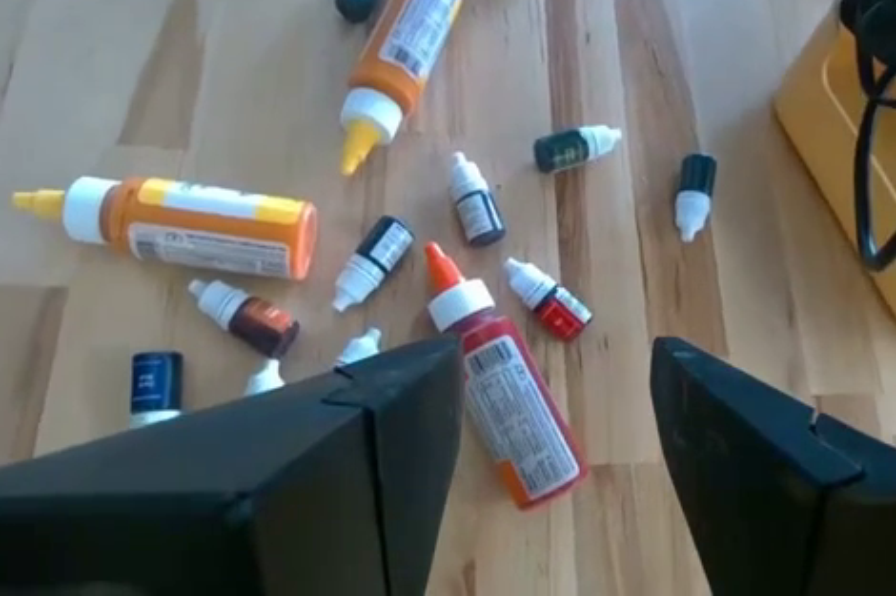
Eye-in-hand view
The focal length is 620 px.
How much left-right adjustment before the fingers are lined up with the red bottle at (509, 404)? Looks like 0.4 inches left.
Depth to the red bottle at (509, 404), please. The camera is 10.1 inches from the red bottle at (509, 404).
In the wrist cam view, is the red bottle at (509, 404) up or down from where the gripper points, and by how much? The red bottle at (509, 404) is 3.6 inches down.
